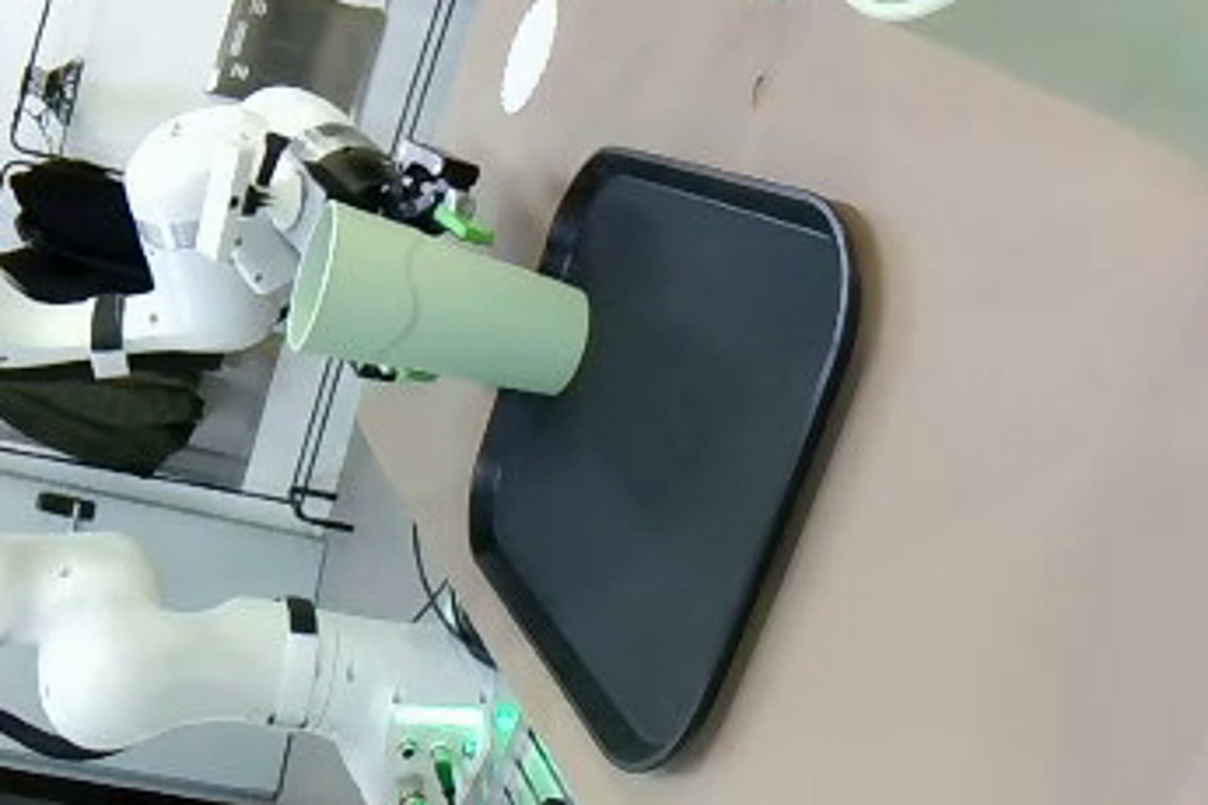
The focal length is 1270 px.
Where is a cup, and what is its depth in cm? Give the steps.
Pixel: (407, 299)
Edge pixels: (424, 371), (460, 243)
Apparent size = √((460 − 424)² + (371 − 243)²) = 133 px
True size ≈ 7.4 cm
Depth = focal length × true size / apparent size = 1270 × 7.4 / 133 = 70.7 cm
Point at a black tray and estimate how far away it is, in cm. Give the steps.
Pixel: (639, 491)
Edge pixels: (573, 700), (739, 180)
Apparent size = √((739 − 573)² + (700 − 180)²) = 546 px
True size ≈ 26.5 cm
Depth = focal length × true size / apparent size = 1270 × 26.5 / 546 = 61.6 cm
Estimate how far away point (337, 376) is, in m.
4.52
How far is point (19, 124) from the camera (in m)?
3.87
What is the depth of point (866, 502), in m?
0.45
